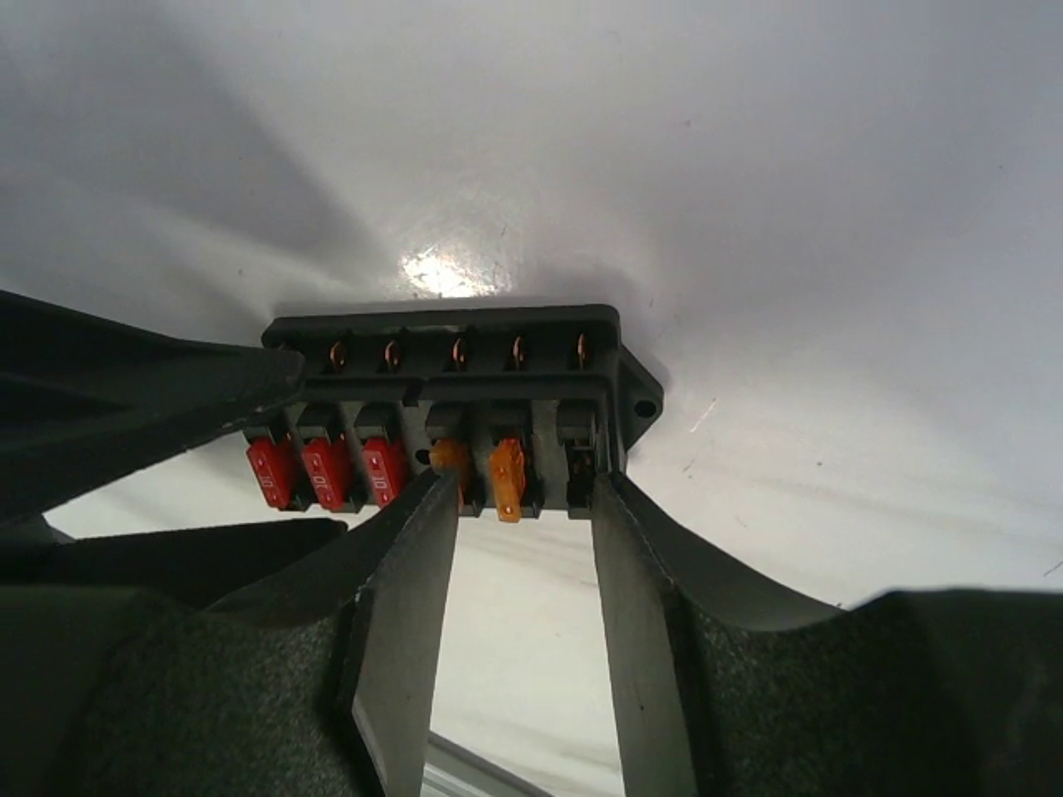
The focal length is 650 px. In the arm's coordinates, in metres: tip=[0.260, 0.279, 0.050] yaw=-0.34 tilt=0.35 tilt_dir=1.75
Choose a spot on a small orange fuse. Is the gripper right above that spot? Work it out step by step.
Small orange fuse: at (507, 457)
Spot straight below the gripper: (511, 481)
Error right in the image ~ -0.001 m
Error up in the image ~ 0.007 m
Image right, in the arm's axes = (cos(yaw), sin(yaw)) = (cos(-0.34), sin(-0.34)) = (0.943, -0.333)
Image up, in the arm's axes = (-sin(yaw), cos(yaw)) = (0.333, 0.943)
Move = error right * image right + error up * image up = -0.001 * (0.943, -0.333) + 0.007 * (0.333, 0.943) = (0.001, 0.007) m
Goal = tip + move = (0.260, 0.279) + (0.001, 0.007) = (0.261, 0.286) m
Length of the move = sqrt(0.001**2 + 0.007**2) = 0.007 m
Lined up (within 0.02 m)? 0.007 < 0.02, so yes
